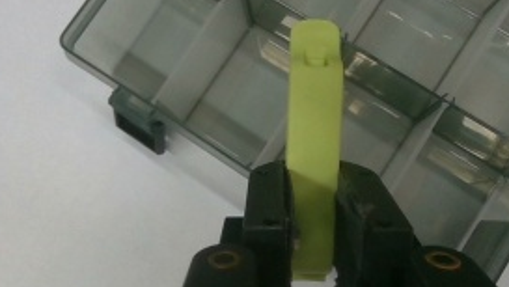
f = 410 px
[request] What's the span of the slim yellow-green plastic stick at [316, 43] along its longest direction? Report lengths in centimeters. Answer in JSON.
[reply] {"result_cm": 5.7}
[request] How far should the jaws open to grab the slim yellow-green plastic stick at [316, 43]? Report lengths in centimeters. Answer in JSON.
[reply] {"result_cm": 1.0}
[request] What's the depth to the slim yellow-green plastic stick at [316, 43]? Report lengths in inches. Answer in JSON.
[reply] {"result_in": 3.3}
